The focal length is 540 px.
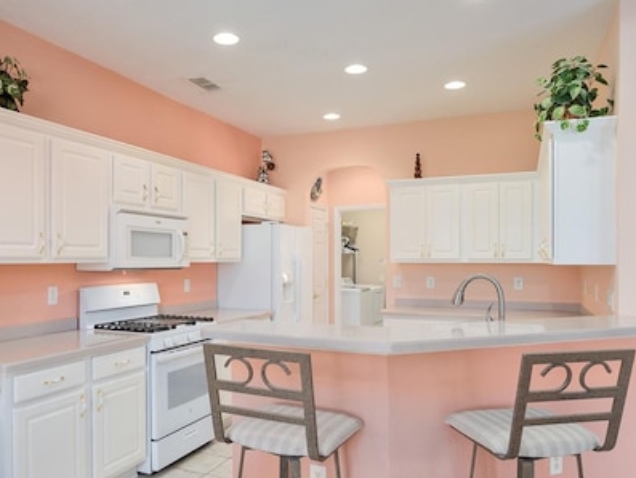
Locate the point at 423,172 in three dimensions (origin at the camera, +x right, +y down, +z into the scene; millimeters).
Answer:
(1009, -635, 5297)

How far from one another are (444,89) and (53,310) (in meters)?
3.31

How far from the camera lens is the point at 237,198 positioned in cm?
490

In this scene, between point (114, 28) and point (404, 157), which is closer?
point (114, 28)

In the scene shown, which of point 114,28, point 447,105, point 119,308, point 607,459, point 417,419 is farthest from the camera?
point 447,105

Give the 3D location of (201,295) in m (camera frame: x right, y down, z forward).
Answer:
(-1.08, 0.53, 4.87)

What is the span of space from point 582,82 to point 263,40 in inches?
71.9

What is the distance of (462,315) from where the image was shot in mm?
4716

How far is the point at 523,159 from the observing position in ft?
16.5

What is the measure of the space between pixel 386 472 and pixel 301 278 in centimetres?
328

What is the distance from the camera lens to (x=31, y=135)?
9.36 feet

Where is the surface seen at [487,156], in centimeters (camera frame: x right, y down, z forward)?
(155, -75, 510)

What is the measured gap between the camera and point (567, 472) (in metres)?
2.48

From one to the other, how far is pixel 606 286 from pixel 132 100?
3465mm

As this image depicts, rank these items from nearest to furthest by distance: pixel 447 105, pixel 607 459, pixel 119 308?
pixel 607 459 < pixel 119 308 < pixel 447 105

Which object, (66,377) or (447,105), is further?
(447,105)

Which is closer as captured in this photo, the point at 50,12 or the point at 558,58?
the point at 50,12

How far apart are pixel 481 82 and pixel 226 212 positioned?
2301 mm

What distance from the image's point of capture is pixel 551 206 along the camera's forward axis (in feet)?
10.2

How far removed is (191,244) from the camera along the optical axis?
423cm

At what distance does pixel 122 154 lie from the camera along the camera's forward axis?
3.52m

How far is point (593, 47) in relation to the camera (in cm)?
358

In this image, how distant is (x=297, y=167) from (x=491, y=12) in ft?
10.0
